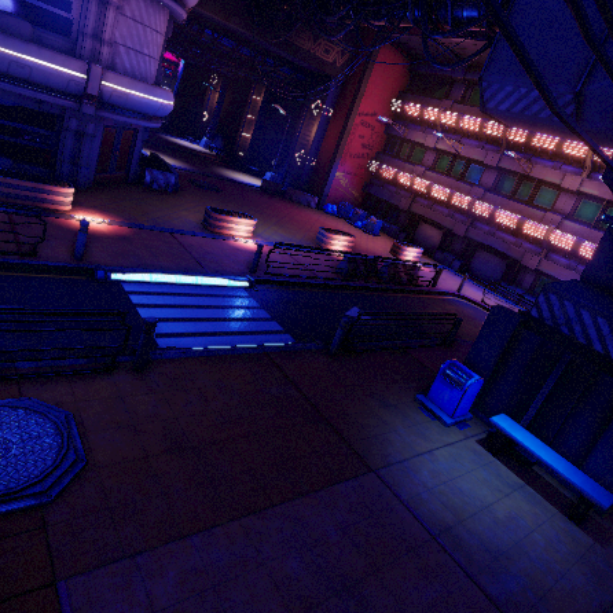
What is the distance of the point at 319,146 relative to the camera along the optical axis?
108 ft

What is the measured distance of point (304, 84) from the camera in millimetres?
33109

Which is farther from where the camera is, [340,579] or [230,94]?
[230,94]

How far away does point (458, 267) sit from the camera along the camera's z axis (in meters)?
28.5

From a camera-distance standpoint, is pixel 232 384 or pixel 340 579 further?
pixel 232 384

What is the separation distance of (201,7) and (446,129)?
17177 mm

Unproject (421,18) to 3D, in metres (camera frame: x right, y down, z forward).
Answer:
(4.33, -10.87, 15.75)

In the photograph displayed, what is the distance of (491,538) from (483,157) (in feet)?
82.2

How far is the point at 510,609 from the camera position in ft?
21.1

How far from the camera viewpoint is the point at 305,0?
21448 millimetres

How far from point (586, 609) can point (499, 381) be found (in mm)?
4908

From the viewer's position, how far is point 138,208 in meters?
17.7

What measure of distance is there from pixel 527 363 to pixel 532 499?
2987 millimetres

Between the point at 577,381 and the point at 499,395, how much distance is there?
187 centimetres

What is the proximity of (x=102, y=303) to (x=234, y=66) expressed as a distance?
26468 millimetres

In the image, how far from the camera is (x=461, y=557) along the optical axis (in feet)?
22.9

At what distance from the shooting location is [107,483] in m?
6.06

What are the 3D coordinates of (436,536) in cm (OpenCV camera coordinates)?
(205, 359, 718)

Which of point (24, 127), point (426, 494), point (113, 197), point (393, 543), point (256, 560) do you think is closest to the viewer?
point (256, 560)

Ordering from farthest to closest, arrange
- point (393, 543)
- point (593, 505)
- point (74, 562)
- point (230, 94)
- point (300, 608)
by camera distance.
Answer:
point (230, 94) > point (593, 505) > point (393, 543) > point (300, 608) > point (74, 562)

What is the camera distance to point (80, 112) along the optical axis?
15.6 meters

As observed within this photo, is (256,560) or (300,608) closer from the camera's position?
(300,608)

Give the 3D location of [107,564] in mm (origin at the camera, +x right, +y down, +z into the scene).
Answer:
(-2208, 2845, 5155)
